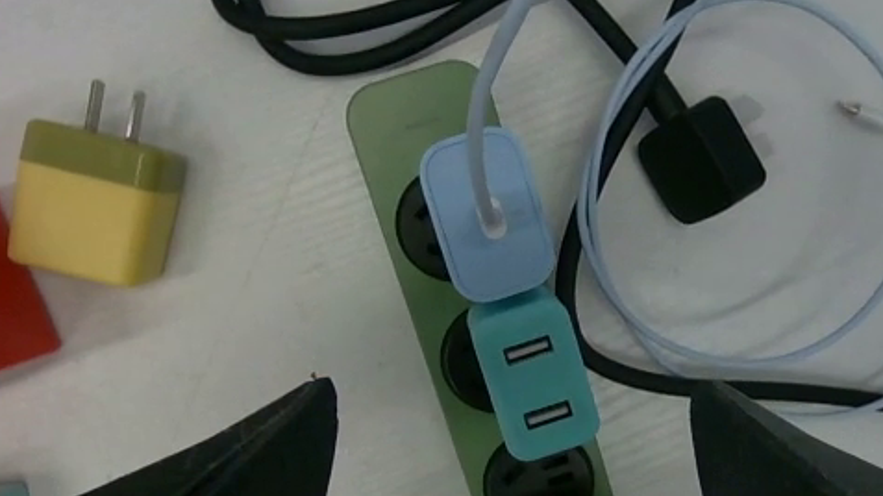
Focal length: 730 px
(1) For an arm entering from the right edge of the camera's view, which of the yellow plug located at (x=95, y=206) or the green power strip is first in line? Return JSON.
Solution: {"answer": "the green power strip"}
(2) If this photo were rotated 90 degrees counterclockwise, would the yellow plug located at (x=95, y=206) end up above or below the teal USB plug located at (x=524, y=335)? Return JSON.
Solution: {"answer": "below"}
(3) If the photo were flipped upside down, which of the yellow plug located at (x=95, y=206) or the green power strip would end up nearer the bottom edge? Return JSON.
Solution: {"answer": "the green power strip"}
